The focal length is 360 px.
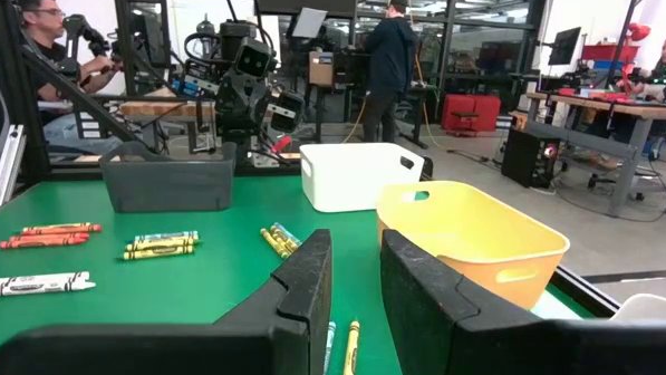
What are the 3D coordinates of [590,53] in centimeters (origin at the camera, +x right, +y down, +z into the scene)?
(261.2, -136.1, 371.3)

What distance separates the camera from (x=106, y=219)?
527 millimetres

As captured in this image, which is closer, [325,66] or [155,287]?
[155,287]

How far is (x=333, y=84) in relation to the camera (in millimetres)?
4262

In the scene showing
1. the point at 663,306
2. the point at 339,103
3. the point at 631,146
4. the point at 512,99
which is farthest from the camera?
the point at 512,99

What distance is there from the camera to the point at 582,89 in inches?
120.68

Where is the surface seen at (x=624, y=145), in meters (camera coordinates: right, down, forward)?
(2.166, -0.310, 2.723)

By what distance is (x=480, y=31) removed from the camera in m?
4.889

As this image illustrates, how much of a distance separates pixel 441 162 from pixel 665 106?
1904 mm

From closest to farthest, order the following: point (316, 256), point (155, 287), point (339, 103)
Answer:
point (316, 256) → point (155, 287) → point (339, 103)

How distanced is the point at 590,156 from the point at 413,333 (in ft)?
14.361

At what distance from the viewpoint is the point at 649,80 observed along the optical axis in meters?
2.741

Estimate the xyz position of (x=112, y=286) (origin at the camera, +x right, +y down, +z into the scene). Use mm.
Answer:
(-234, 105, 378)

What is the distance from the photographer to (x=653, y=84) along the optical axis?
273.9cm

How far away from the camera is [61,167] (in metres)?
0.694

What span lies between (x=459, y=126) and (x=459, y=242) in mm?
5127

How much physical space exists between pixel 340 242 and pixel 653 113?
114.96 inches

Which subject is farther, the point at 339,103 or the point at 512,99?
the point at 512,99

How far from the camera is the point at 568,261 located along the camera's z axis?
7.008ft

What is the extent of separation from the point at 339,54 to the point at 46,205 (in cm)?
393.2

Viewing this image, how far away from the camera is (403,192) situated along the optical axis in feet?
1.633

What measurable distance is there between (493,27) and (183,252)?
548.3cm

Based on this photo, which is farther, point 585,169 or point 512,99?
point 512,99
